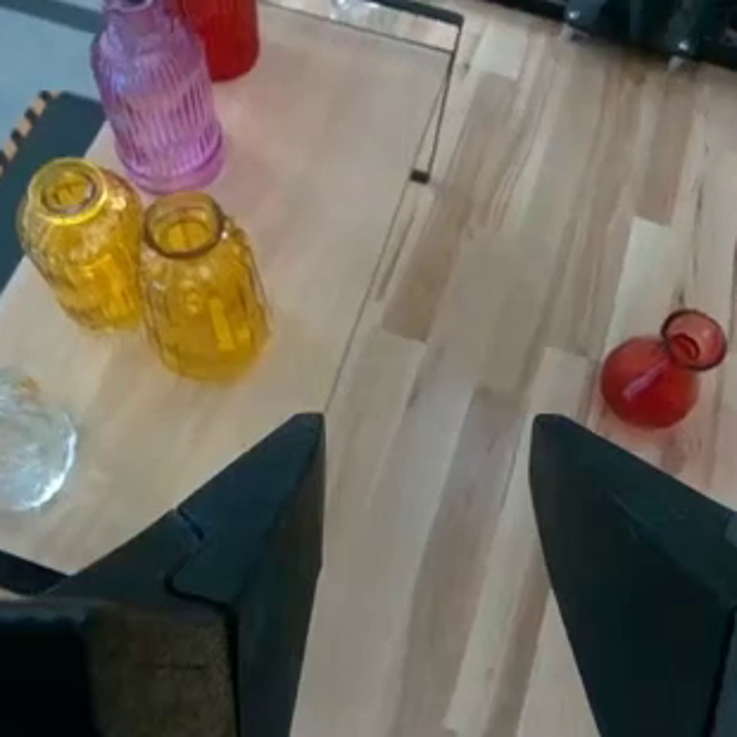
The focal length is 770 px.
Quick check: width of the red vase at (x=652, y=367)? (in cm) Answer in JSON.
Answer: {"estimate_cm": 5.6}
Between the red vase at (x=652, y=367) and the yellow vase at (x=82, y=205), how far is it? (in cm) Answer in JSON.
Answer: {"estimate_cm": 37.9}
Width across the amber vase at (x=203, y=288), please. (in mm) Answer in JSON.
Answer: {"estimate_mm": 54}
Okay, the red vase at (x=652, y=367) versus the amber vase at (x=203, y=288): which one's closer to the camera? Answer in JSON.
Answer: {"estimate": "amber vase"}
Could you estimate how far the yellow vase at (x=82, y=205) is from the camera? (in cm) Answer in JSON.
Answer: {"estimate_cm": 35.5}
